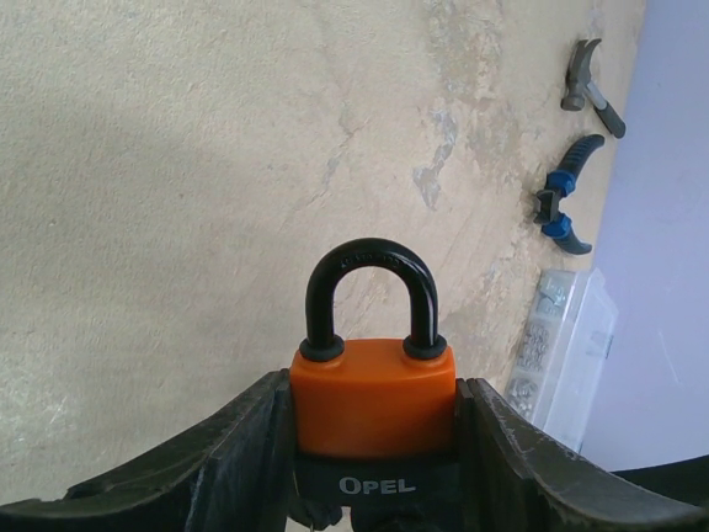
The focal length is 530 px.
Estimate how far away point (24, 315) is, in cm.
15.8
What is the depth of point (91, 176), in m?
0.166
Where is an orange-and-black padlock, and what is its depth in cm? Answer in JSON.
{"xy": [371, 384], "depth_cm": 12.6}
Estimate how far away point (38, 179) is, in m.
0.154
